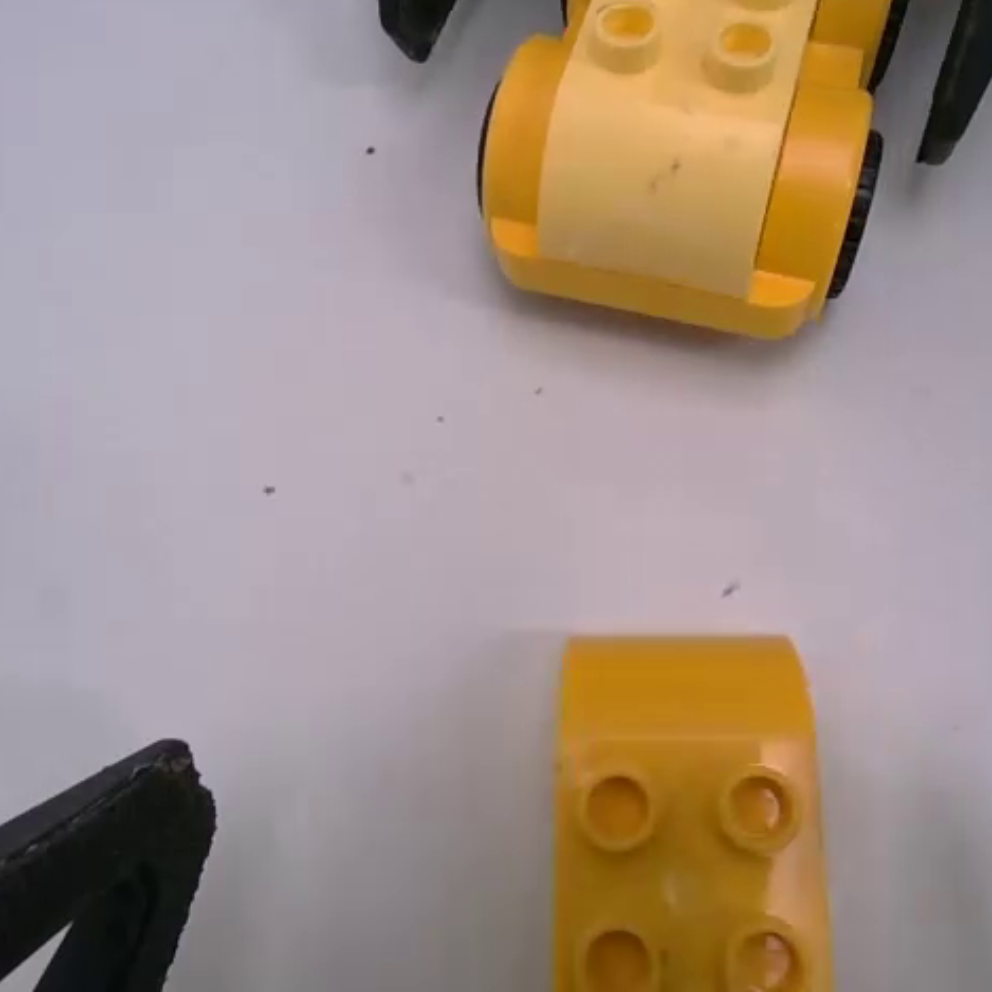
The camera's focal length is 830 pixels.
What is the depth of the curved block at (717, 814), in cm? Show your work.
Actual span ≈ 3.2 cm
Edges: (553, 814), (821, 814)
Span in pixels = 821 − 553 = 268 px
Depth = focal length × actual span / span in pixels = 830 × 3.2 / 268 = 9.9 cm
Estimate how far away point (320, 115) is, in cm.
16.7
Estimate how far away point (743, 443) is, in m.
0.137
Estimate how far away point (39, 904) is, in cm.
6.8
